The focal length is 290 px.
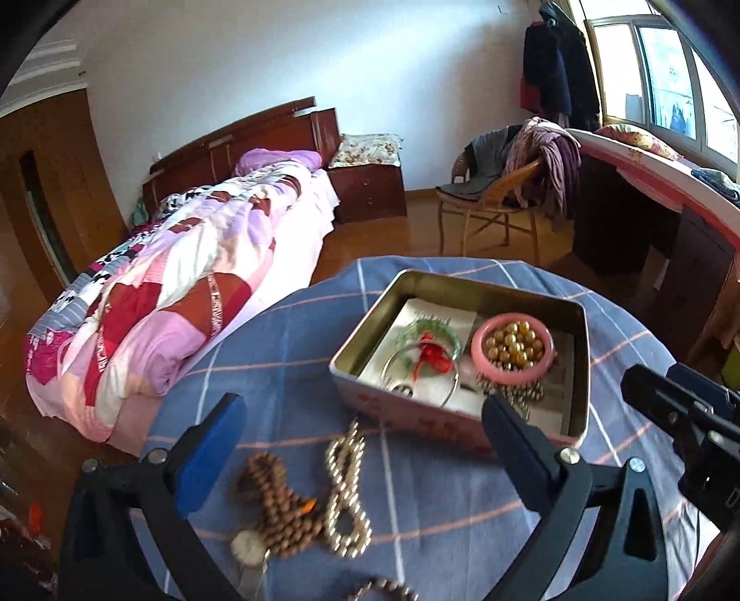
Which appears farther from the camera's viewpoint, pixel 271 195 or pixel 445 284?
pixel 271 195

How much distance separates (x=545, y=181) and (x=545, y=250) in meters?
0.69

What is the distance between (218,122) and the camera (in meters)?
1.82

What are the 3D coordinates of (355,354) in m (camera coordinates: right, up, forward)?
(-0.005, -0.035, 0.251)

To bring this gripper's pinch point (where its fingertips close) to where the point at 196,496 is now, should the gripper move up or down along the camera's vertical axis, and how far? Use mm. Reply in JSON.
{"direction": "down", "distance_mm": 20}

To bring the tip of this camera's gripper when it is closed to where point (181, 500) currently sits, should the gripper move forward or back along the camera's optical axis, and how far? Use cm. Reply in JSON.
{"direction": "back", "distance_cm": 7.7}

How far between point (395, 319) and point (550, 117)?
2.19 metres

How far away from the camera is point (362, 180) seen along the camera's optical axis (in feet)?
6.12

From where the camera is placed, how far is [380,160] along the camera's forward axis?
5.766 feet

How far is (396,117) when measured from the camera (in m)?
1.83

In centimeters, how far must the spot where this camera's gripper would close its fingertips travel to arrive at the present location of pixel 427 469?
10.5

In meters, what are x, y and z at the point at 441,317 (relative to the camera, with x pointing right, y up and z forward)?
(0.087, -0.002, 0.298)

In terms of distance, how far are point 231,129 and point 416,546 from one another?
8.617 ft

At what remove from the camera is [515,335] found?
226mm

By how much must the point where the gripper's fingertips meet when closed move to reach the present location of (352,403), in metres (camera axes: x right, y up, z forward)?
(-0.007, -0.039, 0.098)

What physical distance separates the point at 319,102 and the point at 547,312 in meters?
2.33

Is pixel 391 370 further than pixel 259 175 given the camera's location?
No

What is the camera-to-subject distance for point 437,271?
0.35 m

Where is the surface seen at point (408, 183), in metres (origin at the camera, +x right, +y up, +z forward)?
(0.396, 1.116, 2.193)

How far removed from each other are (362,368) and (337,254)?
153.5 centimetres

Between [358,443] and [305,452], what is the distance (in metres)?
0.05

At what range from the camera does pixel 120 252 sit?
1.27 metres

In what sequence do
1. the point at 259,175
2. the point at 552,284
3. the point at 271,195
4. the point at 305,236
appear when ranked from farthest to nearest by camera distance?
the point at 259,175 > the point at 305,236 > the point at 271,195 > the point at 552,284

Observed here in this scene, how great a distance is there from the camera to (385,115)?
182.5 cm

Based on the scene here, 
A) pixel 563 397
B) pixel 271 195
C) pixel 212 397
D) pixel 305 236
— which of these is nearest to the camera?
pixel 563 397

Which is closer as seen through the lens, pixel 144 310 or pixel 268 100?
pixel 144 310

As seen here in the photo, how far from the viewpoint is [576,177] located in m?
0.80
